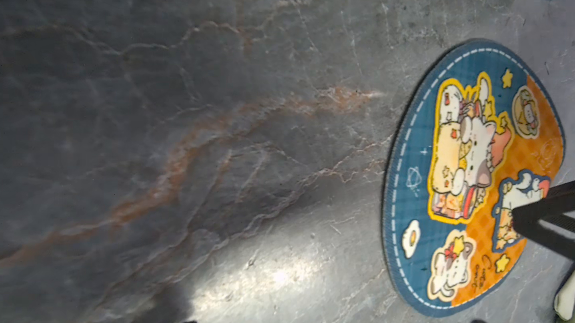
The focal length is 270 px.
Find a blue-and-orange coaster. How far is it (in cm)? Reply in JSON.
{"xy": [476, 160], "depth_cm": 17.9}
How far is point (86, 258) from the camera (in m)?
0.085
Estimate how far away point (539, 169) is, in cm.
21.8
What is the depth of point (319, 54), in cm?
11.4
